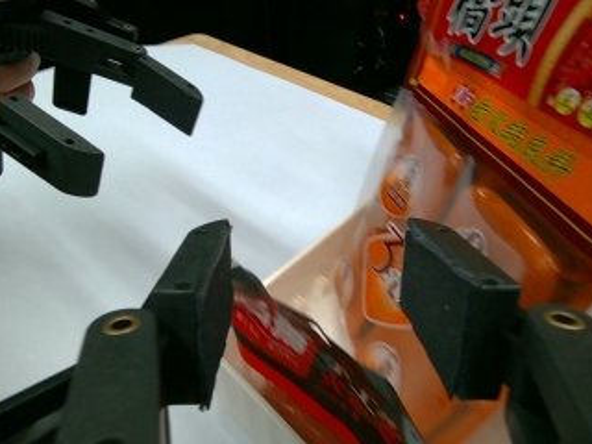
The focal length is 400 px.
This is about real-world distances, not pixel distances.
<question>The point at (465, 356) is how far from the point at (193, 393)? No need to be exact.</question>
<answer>I'd say 5 cm.</answer>
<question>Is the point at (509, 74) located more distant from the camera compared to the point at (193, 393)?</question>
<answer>yes</answer>
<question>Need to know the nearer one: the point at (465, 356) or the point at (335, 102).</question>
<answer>The point at (465, 356) is closer.</answer>
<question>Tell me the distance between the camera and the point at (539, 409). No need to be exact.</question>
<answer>6 cm from the camera.</answer>
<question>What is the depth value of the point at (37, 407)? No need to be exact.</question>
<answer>It's about 6 cm away.</answer>
